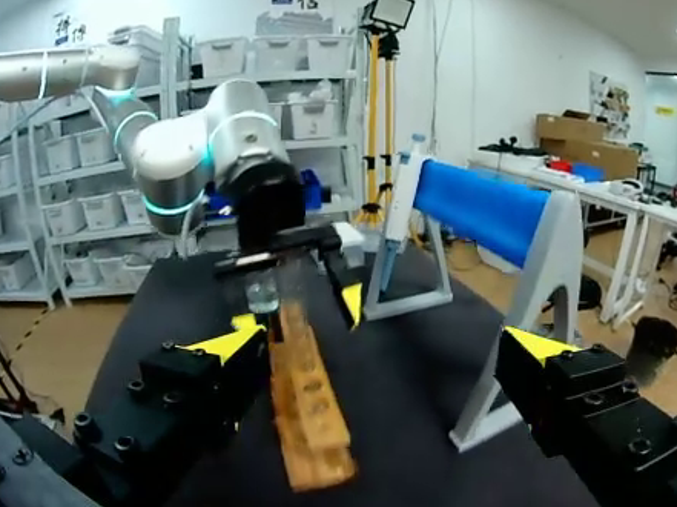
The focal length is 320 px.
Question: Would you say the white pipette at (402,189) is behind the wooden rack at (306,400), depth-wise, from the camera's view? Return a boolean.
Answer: true

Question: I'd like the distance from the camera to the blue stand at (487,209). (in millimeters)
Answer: 292 mm

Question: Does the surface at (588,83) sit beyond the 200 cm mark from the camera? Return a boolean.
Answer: true

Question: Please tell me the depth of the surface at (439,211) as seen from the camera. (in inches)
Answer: 14.4 in

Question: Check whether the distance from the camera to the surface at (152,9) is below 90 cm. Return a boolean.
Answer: false

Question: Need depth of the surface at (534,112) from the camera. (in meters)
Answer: 2.726 m

